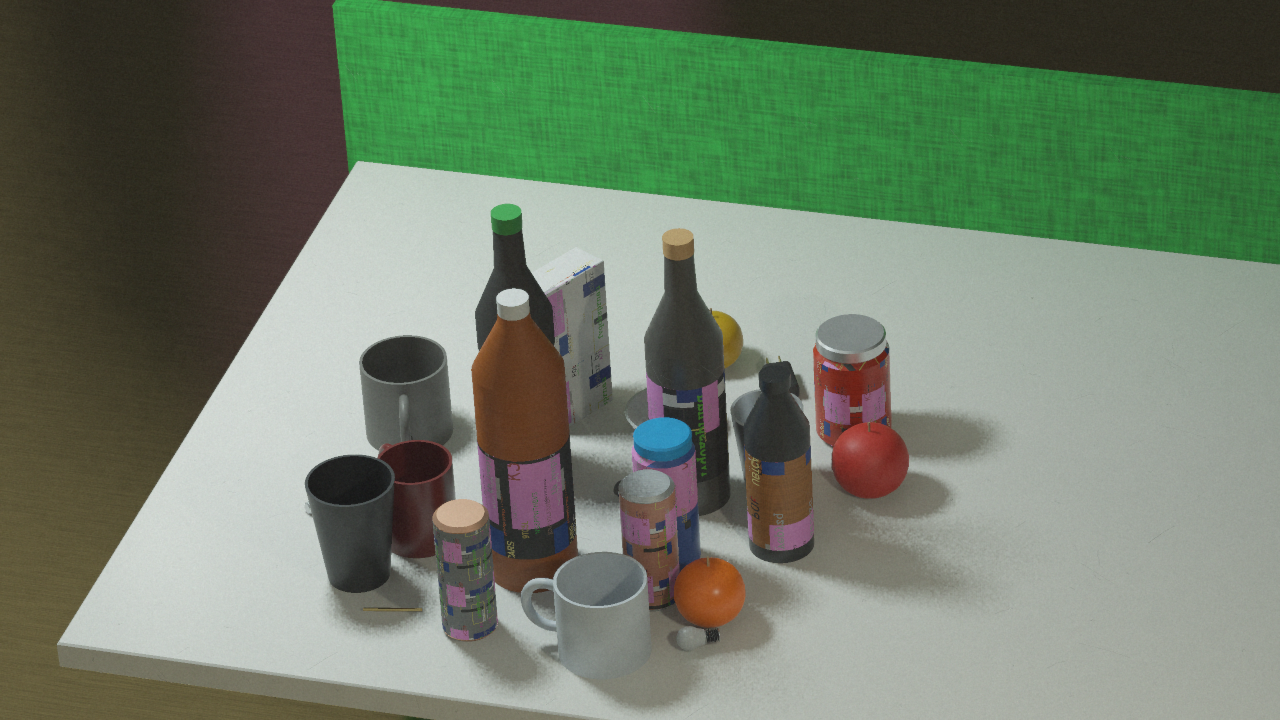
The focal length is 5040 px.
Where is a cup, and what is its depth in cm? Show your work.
Pixel: (353, 519)
Edge pixels: (350, 454), (350, 592)
Span in the image = 592 - 454 = 138 px
Real span ≈ 13.3 cm
Depth = focal length * real span / span in the image = 5040 * 13.3 / 138 = 485.7 cm
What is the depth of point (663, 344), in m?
4.819
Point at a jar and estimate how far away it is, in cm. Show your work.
Pixel: (850, 375)
Edge pixels: (850, 314), (853, 425)
Span in the image = sqrt((853 - 850)^2 + (425 - 314)^2) = 111 px
Real span ≈ 11.0 cm
Depth = focal length * real span / span in the image = 5040 * 11.0 / 111 = 499.5 cm
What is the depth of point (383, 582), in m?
4.852
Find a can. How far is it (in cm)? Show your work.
Pixel: (651, 531)
Edge pixels: (645, 470), (654, 610)
Span in the image = sqrt((654 - 645)^2 + (610 - 470)^2) = 140 px
Real span ≈ 13.9 cm
Depth = focal length * real span / span in the image = 5040 * 13.9 / 140 = 500.4 cm
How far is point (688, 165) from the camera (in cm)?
537.7
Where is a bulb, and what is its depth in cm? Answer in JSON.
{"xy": [696, 637], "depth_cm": 473.0}
